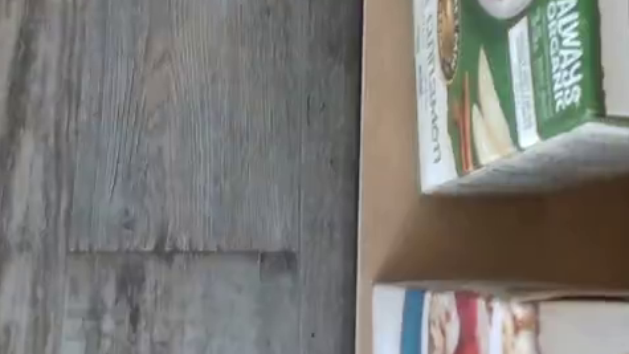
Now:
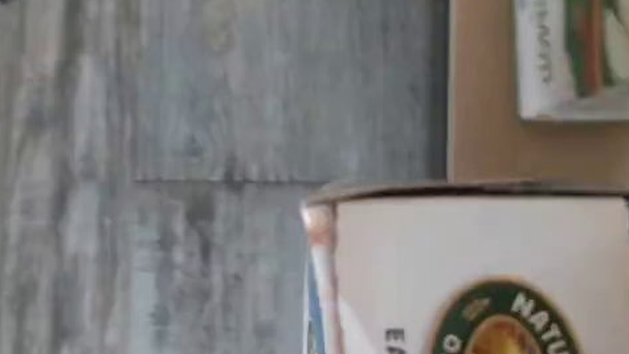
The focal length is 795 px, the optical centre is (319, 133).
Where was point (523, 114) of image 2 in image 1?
[423, 189]
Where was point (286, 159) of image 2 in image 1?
[215, 231]
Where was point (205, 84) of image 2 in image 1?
[140, 160]
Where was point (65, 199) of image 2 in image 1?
[1, 269]
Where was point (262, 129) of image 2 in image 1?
[193, 202]
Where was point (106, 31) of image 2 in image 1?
[48, 109]
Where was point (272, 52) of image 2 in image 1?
[204, 130]
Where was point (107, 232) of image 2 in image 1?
[41, 301]
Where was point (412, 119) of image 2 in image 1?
[333, 194]
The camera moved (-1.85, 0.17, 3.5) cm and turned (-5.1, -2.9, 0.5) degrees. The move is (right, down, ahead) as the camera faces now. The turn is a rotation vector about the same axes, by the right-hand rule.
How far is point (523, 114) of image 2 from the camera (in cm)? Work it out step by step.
Same point in image 1: (423, 189)
Lens distortion: small
Corrected for the turn = (423, 189) rotated by (5.1, 2.9, -0.5) degrees = (464, 117)
Parallax in x = 464 - 523 = -59 px
Pixels from centre = 464 - 319 = 145 px
Depth = (focal length * move right - pixels from centre * move ahead) / parallax = (795 * (-1.85) - 145 * 3.5) / (-59) = (-1470.75 - 507.5) / (-59) = -1978.25 / (-59) = 33.5 cm
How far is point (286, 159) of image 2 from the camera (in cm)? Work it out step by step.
Same point in image 1: (215, 231)
Lens distortion: small
Corrected for the turn = (215, 231) rotated by (5.1, 2.9, -0.5) degrees = (257, 160)
Parallax in x = 257 - 286 = -29 px
Pixels from centre = 257 - 319 = -62 px
Depth = (focal length * move right - pixels from centre * move ahead) / parallax = (795 * (-1.85) - (-62) * 3.5) / (-29) = (-1470.75 - (-217)) / (-29) = -1253.75 / (-29) = 43.2 cm
